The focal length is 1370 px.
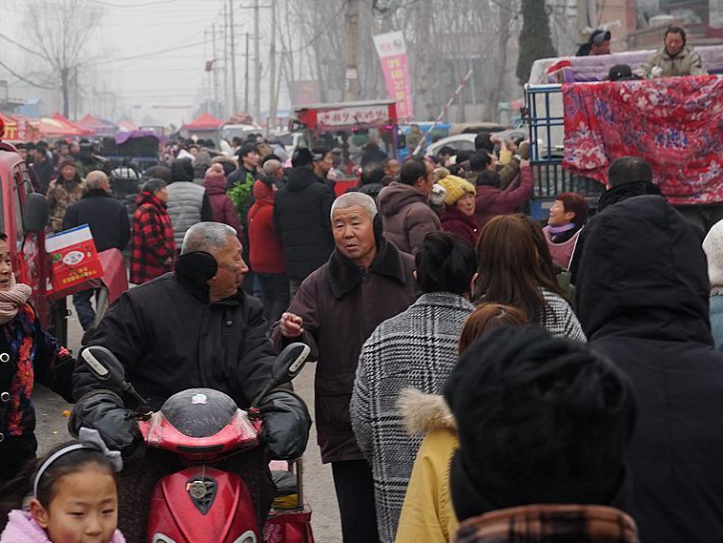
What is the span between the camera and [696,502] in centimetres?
294

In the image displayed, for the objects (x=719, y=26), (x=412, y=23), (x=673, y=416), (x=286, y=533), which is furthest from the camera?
(x=412, y=23)

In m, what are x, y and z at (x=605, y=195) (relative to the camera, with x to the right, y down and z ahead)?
(1.42, -0.44, 7.96)

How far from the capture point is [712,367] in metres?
3.01

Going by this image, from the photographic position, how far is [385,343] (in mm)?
4738

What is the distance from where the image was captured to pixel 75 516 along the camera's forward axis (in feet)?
11.4

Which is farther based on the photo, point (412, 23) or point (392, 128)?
point (412, 23)

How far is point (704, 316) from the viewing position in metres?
3.07

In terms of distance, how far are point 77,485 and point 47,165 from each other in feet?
65.6

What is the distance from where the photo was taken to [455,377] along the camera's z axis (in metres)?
1.98

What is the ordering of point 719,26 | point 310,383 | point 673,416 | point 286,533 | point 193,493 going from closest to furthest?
1. point 673,416
2. point 193,493
3. point 286,533
4. point 310,383
5. point 719,26

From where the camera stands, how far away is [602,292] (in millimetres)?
3053

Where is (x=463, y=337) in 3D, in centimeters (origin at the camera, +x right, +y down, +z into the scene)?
(31, 20, 419)

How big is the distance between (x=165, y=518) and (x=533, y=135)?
26.1 ft

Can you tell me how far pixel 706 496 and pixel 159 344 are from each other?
265 cm

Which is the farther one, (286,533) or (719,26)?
(719,26)

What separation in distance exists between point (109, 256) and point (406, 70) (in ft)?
80.6

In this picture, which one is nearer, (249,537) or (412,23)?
(249,537)

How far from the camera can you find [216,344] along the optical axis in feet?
16.9

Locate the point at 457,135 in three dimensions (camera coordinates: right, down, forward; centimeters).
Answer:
(211, -298, 2999)

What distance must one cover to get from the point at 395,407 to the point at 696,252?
6.05 feet

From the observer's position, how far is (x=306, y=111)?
24.6m

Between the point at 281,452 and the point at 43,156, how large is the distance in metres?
19.9
